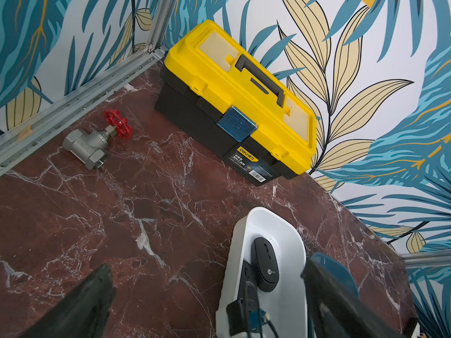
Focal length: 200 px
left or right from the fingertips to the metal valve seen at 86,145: Left
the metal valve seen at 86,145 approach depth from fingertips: 25 cm
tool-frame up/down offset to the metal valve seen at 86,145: Down by 5 cm
